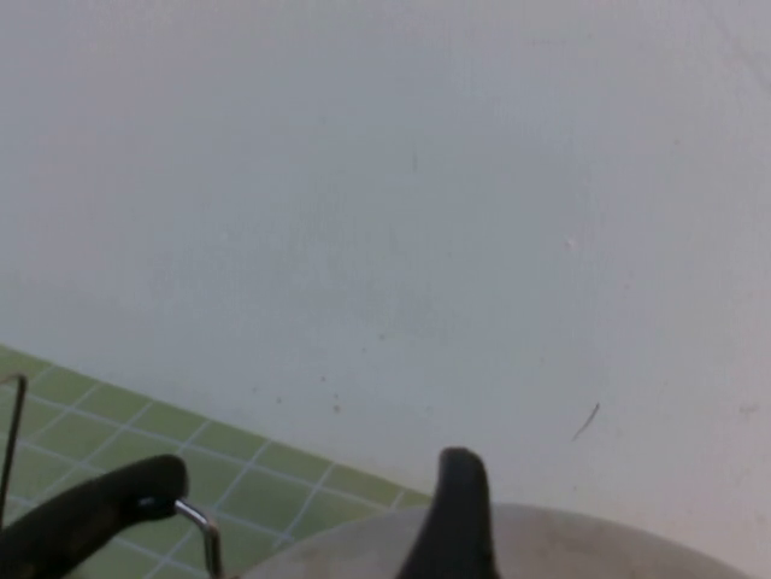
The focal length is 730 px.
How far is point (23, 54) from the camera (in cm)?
40.8
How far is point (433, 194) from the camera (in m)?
0.341
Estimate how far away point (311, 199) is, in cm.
37.1
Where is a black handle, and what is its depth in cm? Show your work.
Position in the image: (60, 533)
Opposite edges: (74, 487), (105, 543)
Apparent size = √((105 - 74)² + (543 - 487)²) = 64 px
Actual size ≈ 1.9 cm
Distance from the camera = focal length × actual size / apparent size = 730 × 1.9 / 64 = 21.7 cm
